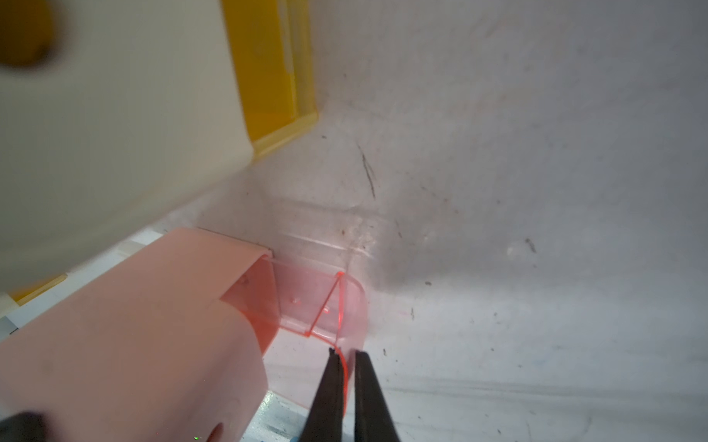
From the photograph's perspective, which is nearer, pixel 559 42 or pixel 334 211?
pixel 559 42

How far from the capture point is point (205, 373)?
7.6cm

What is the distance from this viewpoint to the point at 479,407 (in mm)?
123

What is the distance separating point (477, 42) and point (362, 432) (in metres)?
0.089

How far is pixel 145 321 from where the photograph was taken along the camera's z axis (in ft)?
0.273

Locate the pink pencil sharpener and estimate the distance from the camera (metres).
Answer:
(128, 341), 0.077 metres

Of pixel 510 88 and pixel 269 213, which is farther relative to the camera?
pixel 269 213

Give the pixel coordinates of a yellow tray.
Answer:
(276, 69)

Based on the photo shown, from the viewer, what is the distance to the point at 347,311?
0.120 m

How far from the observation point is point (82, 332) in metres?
0.079

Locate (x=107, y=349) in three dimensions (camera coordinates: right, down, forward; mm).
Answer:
(-73, 35, 75)

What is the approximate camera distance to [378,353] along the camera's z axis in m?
0.130

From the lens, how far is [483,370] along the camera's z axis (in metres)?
0.110

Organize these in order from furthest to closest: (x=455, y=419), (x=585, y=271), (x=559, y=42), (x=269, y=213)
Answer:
(x=455, y=419)
(x=269, y=213)
(x=585, y=271)
(x=559, y=42)

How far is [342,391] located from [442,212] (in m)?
0.058

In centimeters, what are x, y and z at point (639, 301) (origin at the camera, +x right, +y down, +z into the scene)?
(8.1, 2.1, 7.5)

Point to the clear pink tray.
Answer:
(309, 297)

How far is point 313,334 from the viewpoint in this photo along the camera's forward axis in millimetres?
135

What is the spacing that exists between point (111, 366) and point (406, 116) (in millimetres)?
105

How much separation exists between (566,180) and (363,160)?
5.4 centimetres
